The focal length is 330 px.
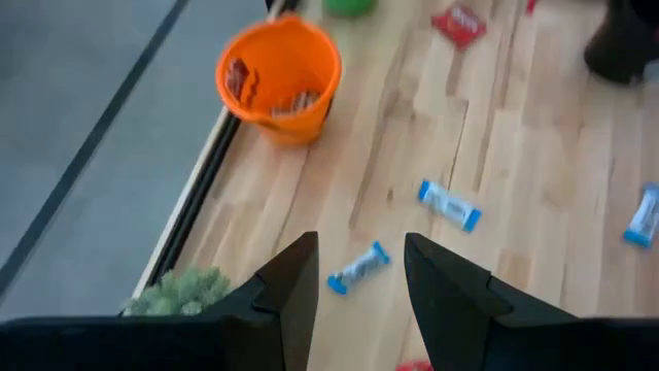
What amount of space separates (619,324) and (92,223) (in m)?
1.76

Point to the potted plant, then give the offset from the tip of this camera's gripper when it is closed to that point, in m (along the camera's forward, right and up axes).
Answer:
(181, 294), offset (0.252, -0.175, -0.096)

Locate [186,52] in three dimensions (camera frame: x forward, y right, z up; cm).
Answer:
(170.1, -74.8, 70.1)

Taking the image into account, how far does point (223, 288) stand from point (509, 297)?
0.39 meters

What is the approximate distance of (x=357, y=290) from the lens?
1.541ft

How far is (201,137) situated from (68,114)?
72.5 centimetres

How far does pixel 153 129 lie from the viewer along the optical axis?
1.56 meters

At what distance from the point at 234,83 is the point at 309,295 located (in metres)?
0.45

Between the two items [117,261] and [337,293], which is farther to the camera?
[117,261]

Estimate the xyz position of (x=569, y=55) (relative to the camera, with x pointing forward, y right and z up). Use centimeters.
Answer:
(57.3, 41.2, 23.1)

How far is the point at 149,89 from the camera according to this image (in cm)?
164.2

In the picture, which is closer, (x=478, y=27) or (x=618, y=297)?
(x=618, y=297)

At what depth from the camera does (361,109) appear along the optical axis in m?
0.56

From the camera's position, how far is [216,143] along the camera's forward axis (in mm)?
546

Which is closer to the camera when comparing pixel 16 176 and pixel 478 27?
pixel 478 27

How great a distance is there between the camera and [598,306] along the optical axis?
0.44 meters

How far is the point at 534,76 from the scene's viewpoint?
0.56 m

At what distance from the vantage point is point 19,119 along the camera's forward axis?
164.3 centimetres
